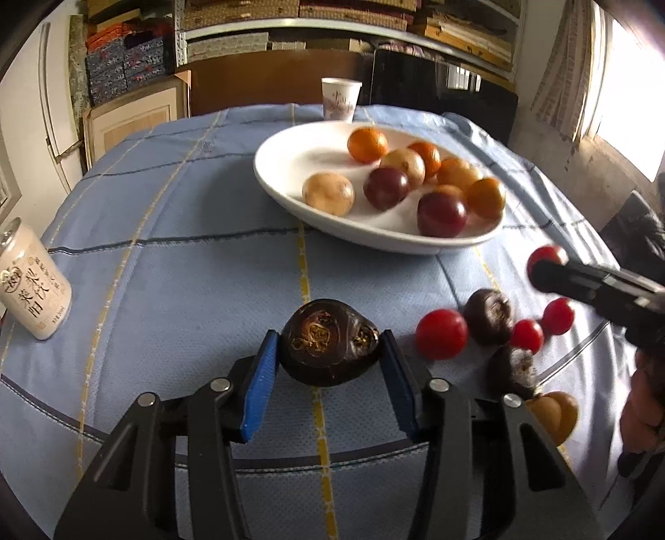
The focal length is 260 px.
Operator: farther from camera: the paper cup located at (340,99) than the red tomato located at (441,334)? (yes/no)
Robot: yes
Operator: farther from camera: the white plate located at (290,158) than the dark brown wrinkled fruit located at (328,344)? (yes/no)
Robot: yes
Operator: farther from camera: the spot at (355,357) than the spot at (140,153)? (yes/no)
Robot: no
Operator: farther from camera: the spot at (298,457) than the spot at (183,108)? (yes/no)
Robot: no
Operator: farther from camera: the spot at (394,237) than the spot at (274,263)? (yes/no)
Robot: no
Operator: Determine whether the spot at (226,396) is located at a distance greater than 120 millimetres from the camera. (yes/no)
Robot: no
